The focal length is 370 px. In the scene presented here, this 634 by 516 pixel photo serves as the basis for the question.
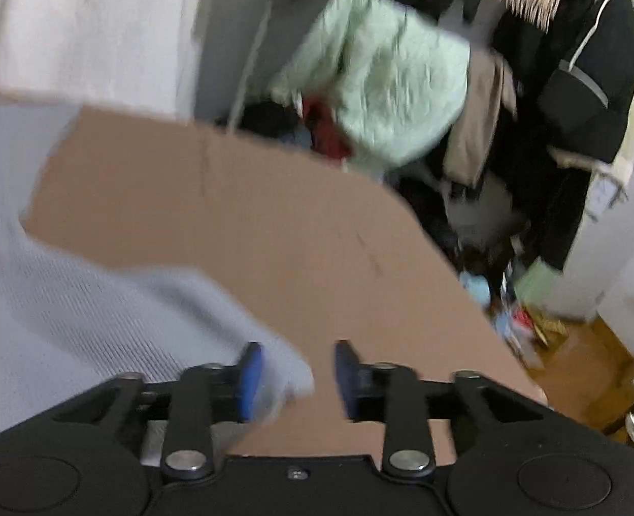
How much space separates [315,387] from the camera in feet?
0.80

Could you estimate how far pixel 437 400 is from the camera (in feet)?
0.29

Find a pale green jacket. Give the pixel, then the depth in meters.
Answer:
(382, 81), 0.939 meters

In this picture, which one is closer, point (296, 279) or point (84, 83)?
point (296, 279)

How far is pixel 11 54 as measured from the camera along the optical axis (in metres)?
0.52

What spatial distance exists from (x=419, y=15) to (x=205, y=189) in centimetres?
97.1

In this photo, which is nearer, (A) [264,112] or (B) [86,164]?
(B) [86,164]

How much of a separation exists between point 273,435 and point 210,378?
0.13 m

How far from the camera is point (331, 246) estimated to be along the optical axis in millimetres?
418

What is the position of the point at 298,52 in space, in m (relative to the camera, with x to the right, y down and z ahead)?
(-0.041, -0.517, 0.844)

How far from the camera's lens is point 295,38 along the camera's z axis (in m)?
0.82

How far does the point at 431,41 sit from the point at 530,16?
1.456 ft

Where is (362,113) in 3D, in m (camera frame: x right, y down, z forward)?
(0.128, -0.400, 0.987)

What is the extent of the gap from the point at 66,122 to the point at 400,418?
0.55 metres

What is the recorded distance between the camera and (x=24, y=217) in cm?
24.4

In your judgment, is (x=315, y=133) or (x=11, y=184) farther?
(x=315, y=133)

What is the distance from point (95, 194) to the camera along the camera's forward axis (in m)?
0.32

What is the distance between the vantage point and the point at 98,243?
0.26 m
